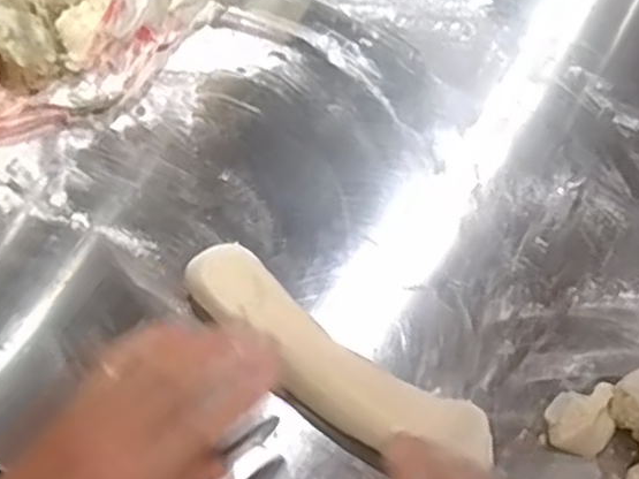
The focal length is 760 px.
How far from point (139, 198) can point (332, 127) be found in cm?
14.1

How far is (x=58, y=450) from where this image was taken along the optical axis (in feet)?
1.204

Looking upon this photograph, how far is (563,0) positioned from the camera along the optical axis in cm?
129.8

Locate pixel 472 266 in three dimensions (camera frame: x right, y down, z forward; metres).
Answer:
(0.104, 0.018, 0.505)

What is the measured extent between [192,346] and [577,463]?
0.797 ft

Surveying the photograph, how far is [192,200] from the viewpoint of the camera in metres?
0.523

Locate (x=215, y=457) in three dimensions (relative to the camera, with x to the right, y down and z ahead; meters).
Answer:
(-0.050, 0.106, 0.370)

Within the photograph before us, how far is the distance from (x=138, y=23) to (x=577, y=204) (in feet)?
1.053

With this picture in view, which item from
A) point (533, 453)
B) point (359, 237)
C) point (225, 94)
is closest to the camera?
point (533, 453)

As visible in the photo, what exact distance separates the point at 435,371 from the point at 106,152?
267 millimetres

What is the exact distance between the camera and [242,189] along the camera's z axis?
52.9 centimetres

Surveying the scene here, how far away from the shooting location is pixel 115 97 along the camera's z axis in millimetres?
538

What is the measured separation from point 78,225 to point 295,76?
0.186m

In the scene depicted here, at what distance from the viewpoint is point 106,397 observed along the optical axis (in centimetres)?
37.7

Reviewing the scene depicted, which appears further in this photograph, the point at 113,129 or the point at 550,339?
the point at 113,129

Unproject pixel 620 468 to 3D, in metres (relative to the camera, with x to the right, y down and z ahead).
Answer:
(0.184, 0.140, 0.441)

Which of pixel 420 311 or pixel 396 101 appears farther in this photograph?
pixel 396 101

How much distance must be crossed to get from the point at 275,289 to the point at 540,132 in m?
0.231

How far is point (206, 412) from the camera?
1.184ft

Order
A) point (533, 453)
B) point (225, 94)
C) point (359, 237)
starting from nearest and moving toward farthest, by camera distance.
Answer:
point (533, 453)
point (359, 237)
point (225, 94)

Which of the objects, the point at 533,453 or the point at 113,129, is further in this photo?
the point at 113,129

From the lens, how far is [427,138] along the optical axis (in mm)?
544

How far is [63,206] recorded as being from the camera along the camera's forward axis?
0.516 metres
